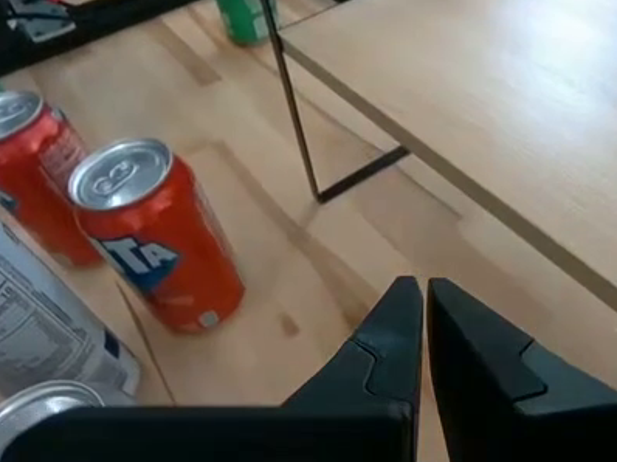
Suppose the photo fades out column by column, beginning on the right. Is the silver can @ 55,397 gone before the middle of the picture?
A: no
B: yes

A: no

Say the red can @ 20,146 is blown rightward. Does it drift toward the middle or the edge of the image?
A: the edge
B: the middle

B: the middle

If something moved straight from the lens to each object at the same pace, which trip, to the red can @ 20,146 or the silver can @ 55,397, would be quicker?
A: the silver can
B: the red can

A: the silver can

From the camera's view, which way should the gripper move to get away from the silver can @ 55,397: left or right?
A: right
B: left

A: right

